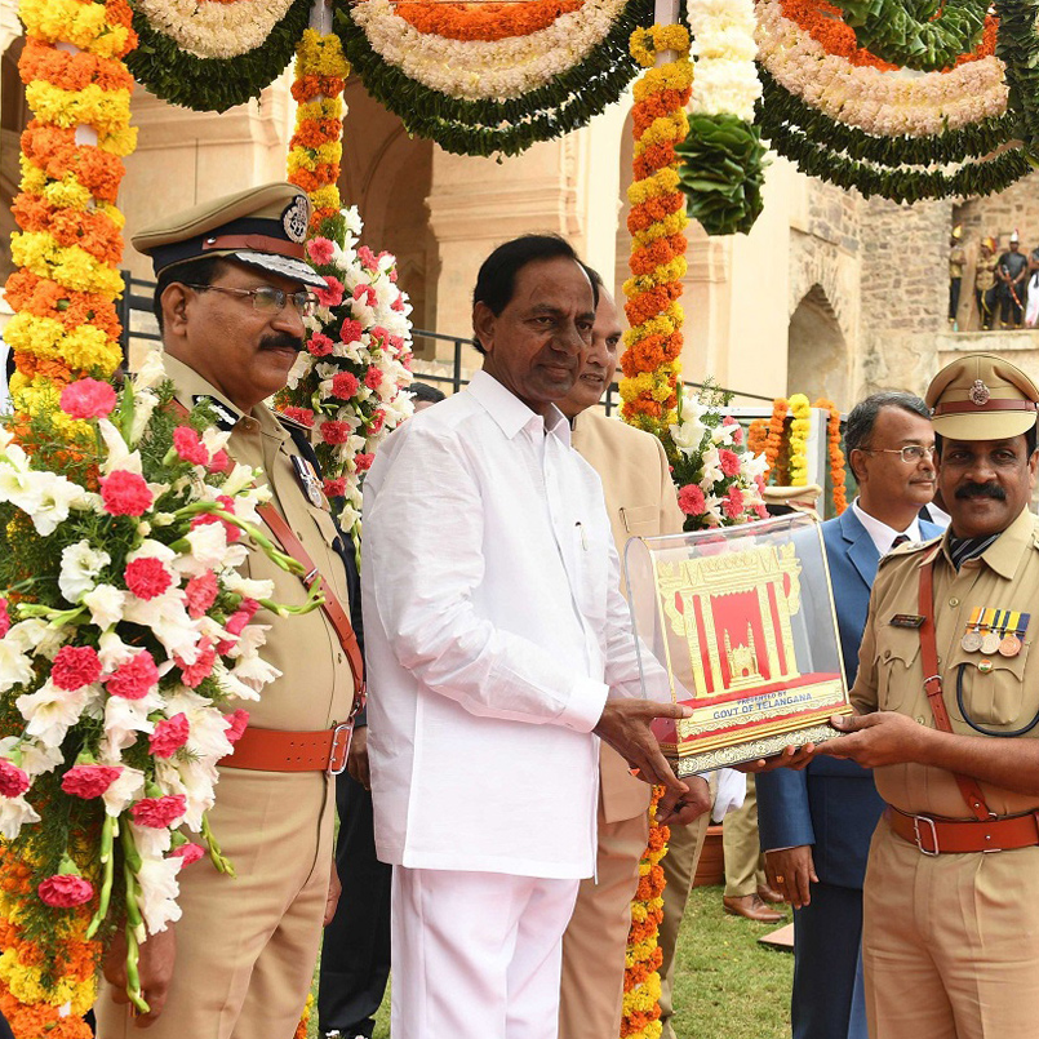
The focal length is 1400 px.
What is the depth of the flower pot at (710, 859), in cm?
773.0
